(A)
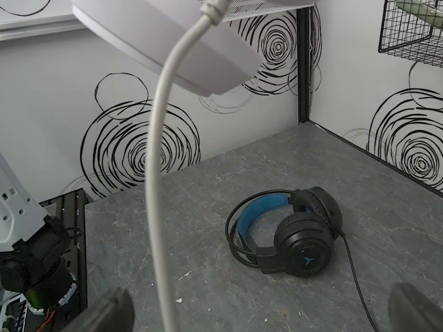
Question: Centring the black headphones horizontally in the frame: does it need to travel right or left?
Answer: left

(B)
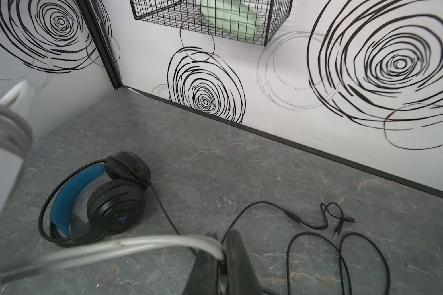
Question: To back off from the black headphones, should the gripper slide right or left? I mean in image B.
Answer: right

